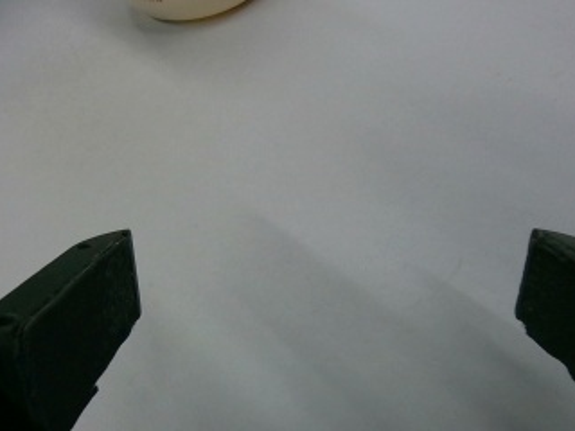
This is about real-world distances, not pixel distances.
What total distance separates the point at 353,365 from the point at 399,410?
17 mm

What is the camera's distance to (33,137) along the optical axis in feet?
0.633

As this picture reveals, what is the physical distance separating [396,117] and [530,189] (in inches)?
2.22

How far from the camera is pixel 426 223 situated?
0.440 feet

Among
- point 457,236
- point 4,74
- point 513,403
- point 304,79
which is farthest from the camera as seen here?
point 4,74

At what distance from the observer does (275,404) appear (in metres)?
0.115

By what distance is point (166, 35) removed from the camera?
0.214 metres

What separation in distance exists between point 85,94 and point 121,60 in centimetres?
2.7

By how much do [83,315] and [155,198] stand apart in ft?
0.319

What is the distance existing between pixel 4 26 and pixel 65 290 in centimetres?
27.2

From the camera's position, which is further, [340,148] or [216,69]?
[216,69]

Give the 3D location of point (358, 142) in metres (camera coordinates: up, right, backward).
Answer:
(0.029, 0.028, -0.156)

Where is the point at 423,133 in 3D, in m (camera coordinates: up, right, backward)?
(0.032, 0.053, -0.152)

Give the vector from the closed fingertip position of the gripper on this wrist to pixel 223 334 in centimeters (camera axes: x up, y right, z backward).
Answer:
(-3.3, -3.1, -1.6)

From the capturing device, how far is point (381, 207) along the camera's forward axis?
0.140 metres

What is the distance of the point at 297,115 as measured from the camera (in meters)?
0.169

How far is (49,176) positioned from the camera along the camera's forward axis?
17.8 centimetres

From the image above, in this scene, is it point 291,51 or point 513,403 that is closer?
point 513,403

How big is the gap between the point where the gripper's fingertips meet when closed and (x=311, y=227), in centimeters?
2.9

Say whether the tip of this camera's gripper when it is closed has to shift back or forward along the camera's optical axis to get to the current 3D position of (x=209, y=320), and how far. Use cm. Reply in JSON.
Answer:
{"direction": "forward", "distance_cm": 1.9}

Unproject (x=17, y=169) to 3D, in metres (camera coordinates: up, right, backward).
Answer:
(0.022, -0.127, -0.184)

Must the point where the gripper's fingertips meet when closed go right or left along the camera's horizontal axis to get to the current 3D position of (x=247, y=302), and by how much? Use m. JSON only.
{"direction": "left", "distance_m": 0.023}

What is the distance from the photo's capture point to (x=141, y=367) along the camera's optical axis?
0.128m

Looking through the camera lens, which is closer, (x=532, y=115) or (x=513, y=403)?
(x=513, y=403)

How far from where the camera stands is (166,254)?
0.147m

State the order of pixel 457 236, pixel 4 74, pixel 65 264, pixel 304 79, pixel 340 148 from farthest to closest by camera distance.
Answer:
1. pixel 4 74
2. pixel 304 79
3. pixel 340 148
4. pixel 457 236
5. pixel 65 264

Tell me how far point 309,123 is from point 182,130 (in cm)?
5.8
